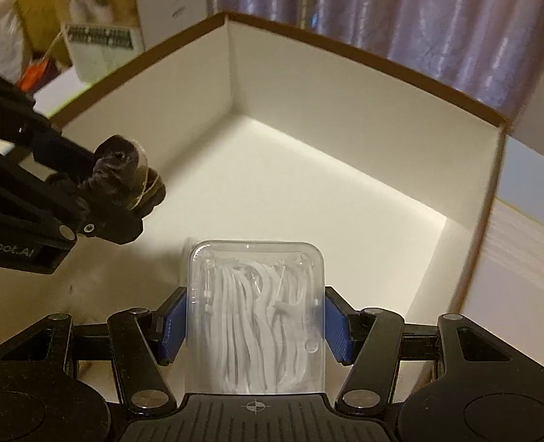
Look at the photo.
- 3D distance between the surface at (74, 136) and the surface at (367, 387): 22.6 centimeters
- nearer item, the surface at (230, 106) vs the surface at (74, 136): The surface at (74, 136)
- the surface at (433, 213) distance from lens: 28.8 centimeters
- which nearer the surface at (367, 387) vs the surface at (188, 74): The surface at (367, 387)
